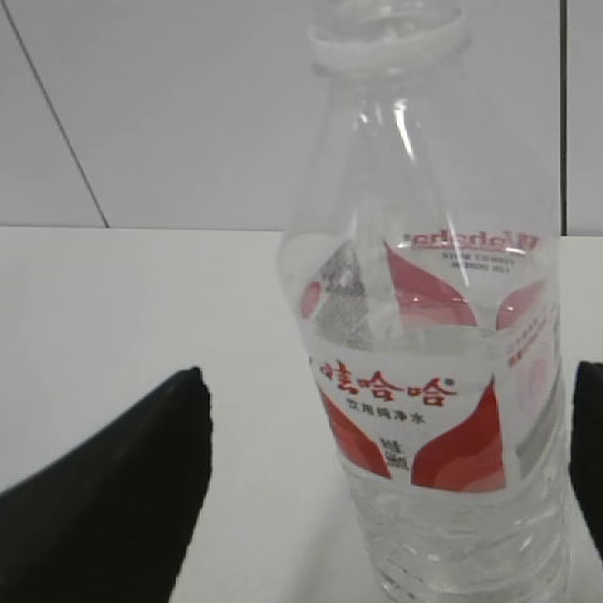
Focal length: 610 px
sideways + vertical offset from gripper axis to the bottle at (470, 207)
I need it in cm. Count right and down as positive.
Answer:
(6.5, 6.1)
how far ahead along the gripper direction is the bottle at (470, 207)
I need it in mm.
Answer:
317
